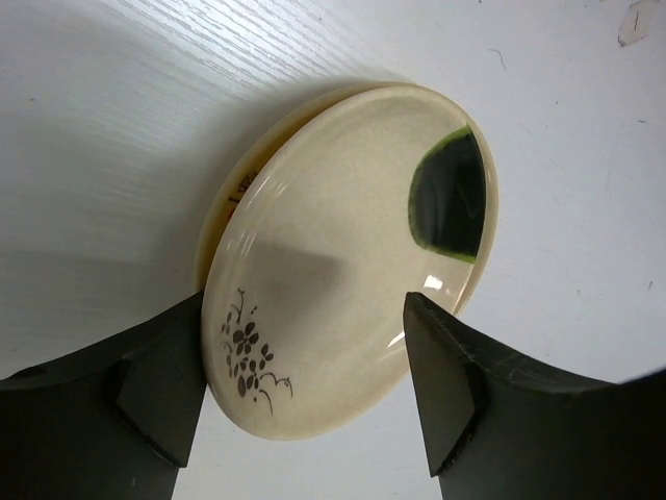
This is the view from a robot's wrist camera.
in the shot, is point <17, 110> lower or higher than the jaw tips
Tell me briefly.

In the shot, point <17, 110> appears higher than the jaw tips.

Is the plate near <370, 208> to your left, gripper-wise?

No.

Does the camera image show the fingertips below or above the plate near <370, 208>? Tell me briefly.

In the camera image, the fingertips are below the plate near <370, 208>.

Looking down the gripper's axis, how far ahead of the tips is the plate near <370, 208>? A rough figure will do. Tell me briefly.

Around 4 cm forward.

